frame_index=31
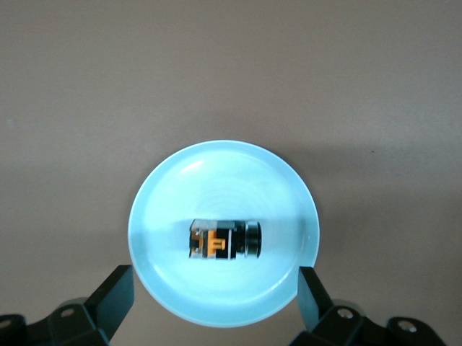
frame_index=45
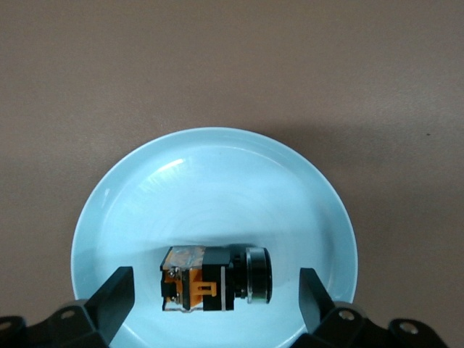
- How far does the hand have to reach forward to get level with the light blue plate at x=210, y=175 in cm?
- ~2.9 cm
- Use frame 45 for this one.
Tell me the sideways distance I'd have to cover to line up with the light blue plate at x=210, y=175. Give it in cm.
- left: 0.6 cm
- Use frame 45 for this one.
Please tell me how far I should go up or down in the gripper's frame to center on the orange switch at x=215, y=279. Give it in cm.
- up: 0.2 cm
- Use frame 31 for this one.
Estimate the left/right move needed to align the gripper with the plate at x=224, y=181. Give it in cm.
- right: 0.1 cm
